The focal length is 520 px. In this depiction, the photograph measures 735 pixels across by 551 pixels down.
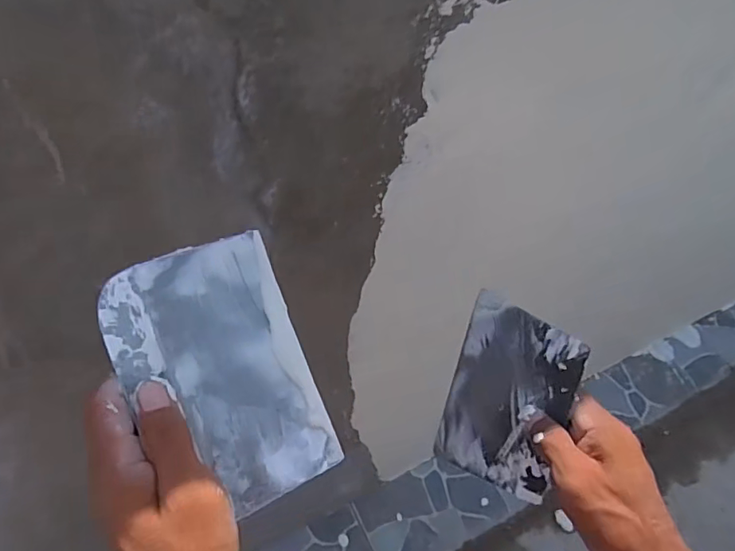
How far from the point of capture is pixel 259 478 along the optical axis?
0.287 m

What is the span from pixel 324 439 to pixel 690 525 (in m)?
0.802

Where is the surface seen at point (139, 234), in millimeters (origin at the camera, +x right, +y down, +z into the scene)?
(-171, -31, 394)

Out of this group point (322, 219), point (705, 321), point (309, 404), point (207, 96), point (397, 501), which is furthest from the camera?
point (705, 321)

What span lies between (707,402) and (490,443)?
0.768 m

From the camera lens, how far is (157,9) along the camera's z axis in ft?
1.023

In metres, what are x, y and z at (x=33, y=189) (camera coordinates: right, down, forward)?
(-0.218, -0.056, 0.343)

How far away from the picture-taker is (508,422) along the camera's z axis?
1.266 ft

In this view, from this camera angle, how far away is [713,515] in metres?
0.815

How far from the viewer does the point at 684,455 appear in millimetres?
877

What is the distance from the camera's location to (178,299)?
28.9 centimetres

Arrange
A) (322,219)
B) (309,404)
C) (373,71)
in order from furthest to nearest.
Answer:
1. (322,219)
2. (373,71)
3. (309,404)

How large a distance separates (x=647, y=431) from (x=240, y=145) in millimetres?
860

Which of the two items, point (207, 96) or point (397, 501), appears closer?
point (207, 96)

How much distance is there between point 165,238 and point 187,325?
0.139m

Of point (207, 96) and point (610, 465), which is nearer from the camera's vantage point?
point (610, 465)

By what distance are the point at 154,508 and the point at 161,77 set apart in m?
0.255

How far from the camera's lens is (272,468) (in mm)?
291

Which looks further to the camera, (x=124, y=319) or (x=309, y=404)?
(x=309, y=404)

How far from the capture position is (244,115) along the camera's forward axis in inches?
14.78

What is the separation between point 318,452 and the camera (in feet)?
0.993

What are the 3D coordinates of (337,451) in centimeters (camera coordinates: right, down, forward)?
(-1.8, 10.3, 30.7)

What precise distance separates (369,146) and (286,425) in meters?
0.245
